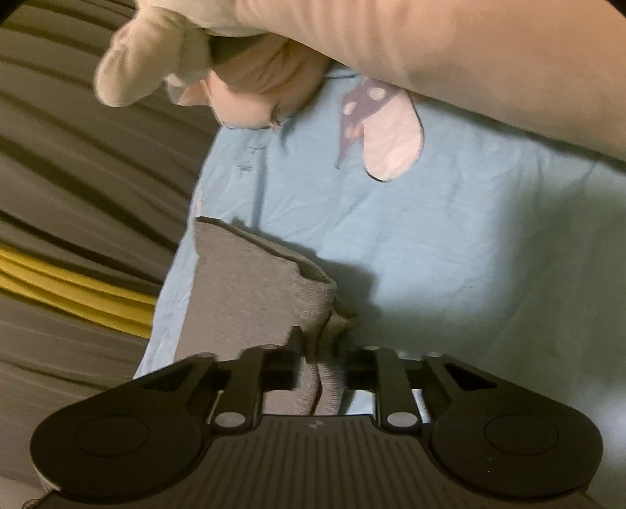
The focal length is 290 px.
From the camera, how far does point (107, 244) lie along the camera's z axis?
37.40 inches

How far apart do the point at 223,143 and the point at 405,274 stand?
0.444m

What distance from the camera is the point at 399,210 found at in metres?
0.171

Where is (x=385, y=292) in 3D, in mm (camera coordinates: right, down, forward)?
(38, 14, 165)

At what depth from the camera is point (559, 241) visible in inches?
3.75

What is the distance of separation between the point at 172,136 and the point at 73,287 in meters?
0.737

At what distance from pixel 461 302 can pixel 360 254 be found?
0.075 m

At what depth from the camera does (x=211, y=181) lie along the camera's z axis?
458 mm

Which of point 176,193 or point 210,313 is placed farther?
point 176,193

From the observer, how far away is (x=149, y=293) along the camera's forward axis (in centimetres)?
108.5

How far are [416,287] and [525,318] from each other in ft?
0.207

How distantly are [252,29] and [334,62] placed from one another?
131mm

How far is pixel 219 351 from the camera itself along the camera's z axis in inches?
9.66

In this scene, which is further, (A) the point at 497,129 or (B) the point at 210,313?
(B) the point at 210,313

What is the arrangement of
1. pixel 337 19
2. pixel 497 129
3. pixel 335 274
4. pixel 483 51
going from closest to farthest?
1. pixel 483 51
2. pixel 337 19
3. pixel 497 129
4. pixel 335 274

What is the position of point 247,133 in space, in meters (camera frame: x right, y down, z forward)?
(-0.110, -0.205, 0.397)

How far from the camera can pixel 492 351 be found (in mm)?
107

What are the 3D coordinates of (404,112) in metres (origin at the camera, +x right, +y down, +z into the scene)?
(0.063, -0.115, 0.185)

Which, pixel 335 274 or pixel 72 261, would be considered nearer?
pixel 335 274

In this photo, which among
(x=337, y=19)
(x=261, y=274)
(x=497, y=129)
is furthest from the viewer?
(x=261, y=274)

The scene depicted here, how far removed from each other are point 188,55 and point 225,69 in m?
0.052

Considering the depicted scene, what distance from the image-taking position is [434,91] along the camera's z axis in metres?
0.112

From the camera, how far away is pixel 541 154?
110mm
